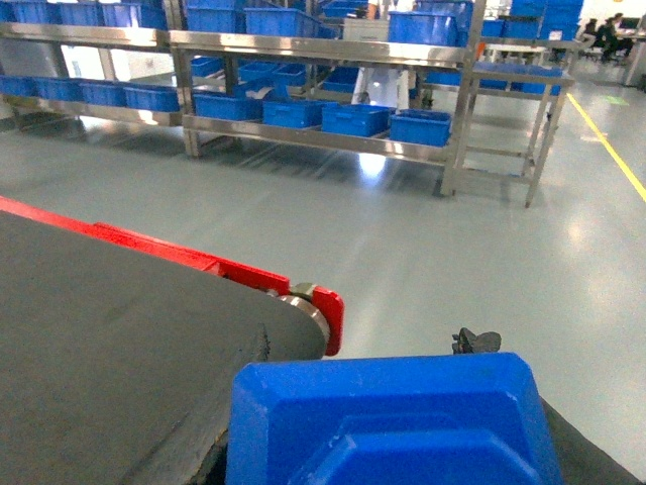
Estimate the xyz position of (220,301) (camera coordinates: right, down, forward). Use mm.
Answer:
(-122, 53, 446)

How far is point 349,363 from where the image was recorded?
0.218 ft

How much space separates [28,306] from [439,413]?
497 millimetres

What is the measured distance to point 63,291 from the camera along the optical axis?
0.452 m

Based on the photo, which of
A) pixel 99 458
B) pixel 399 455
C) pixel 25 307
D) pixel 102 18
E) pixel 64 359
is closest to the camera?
pixel 399 455

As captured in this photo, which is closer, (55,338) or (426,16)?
(55,338)

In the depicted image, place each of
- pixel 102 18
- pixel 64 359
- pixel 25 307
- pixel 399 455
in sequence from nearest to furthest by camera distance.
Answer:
pixel 399 455 < pixel 64 359 < pixel 25 307 < pixel 102 18

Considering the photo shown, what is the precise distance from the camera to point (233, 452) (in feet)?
0.209

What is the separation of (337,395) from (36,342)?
1.410ft

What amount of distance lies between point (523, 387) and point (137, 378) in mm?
362

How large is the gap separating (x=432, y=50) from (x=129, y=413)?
239.4 centimetres

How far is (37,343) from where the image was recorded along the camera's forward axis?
0.381 m

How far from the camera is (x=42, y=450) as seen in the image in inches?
11.44

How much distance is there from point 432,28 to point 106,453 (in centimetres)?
245.9

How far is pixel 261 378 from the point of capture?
0.210 feet

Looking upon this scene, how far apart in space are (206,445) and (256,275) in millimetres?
443

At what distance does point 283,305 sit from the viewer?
45.4cm

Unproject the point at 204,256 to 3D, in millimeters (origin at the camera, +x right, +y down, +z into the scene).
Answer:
(-166, 4, 532)

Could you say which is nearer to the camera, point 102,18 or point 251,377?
point 251,377

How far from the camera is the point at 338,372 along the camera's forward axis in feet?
0.213

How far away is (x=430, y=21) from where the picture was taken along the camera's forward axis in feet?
7.220

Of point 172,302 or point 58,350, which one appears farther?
point 172,302

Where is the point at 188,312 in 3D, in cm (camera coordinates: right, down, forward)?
(-15.1, 6.3, 42.9)
